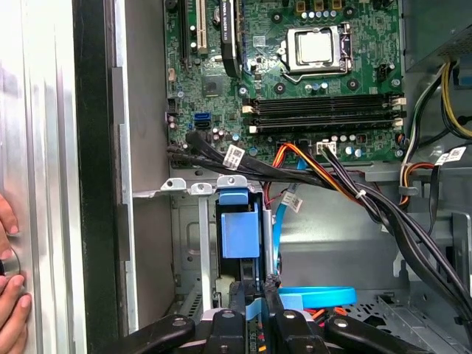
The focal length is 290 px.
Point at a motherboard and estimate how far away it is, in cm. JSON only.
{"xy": [266, 74], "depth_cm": 30.5}
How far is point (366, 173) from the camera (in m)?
0.305
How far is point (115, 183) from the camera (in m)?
0.157
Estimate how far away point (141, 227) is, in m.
0.236
